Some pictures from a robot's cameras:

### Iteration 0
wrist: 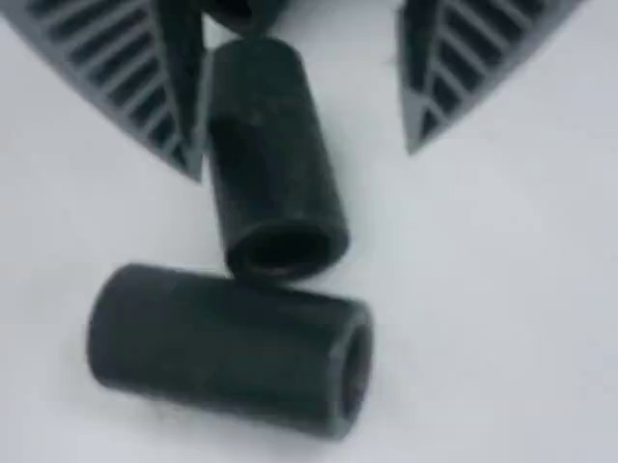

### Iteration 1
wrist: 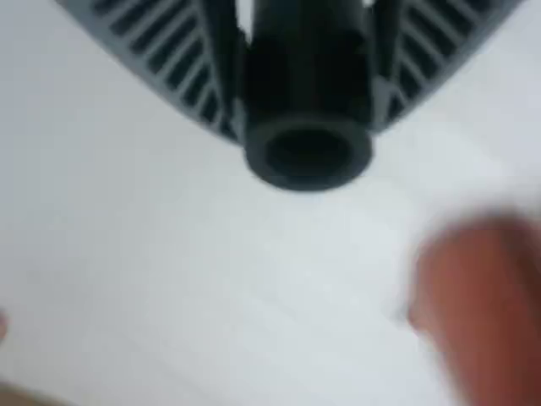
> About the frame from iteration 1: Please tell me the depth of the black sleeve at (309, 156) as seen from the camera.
The depth is 7.3 cm.
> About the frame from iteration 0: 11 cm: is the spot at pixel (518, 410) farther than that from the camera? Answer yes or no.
yes
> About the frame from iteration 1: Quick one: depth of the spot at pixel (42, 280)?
About 24.8 cm.
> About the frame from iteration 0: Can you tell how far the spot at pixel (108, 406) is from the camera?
Estimated at 16.4 cm.
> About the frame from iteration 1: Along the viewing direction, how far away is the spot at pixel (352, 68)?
6.2 cm, roughly.
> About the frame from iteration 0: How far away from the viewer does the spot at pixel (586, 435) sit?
Its depth is about 16.8 cm.
